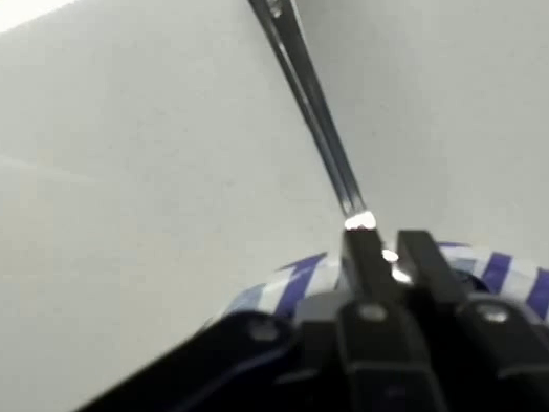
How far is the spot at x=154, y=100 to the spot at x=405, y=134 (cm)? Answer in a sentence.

My estimate is 8 centimetres.

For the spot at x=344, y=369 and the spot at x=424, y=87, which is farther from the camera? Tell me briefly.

Looks like the spot at x=424, y=87.

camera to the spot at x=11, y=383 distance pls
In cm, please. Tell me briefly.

Maybe 25 centimetres.

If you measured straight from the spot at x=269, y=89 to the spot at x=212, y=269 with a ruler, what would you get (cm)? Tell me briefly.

About 6 centimetres, straight-line.

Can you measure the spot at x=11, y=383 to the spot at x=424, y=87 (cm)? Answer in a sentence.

It's about 16 centimetres.

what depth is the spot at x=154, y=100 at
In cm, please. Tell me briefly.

Roughly 25 centimetres from the viewpoint.

